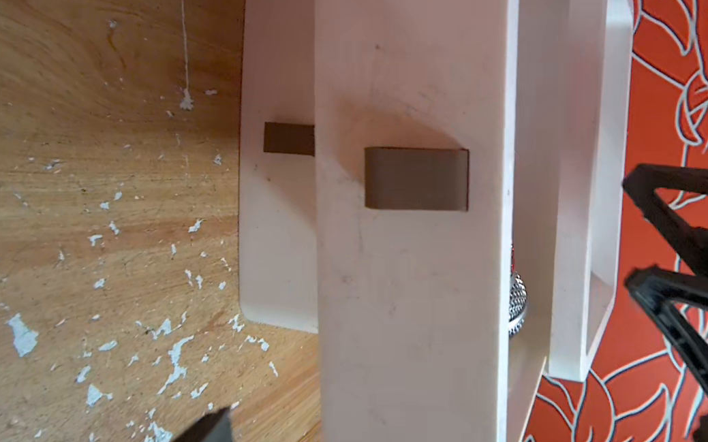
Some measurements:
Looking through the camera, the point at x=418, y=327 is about 176 mm away.
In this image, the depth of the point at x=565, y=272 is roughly 250 mm.
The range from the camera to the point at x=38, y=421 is 269 mm.
